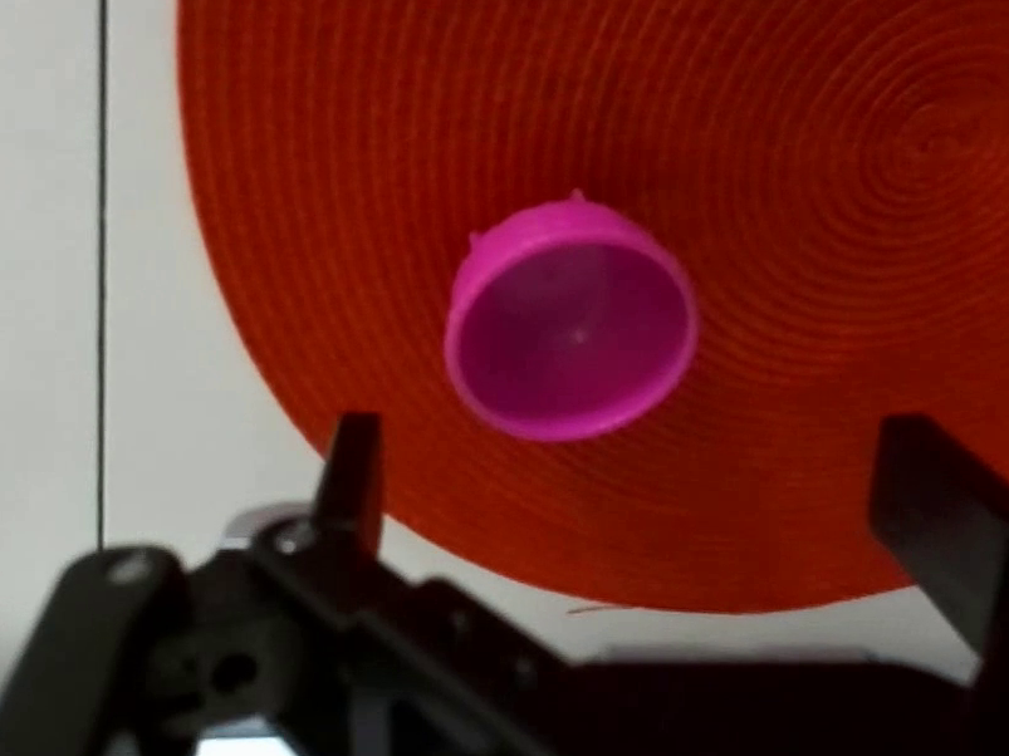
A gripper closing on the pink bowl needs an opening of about 5.9 cm.
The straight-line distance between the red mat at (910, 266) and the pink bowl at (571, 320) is 9.8 cm.
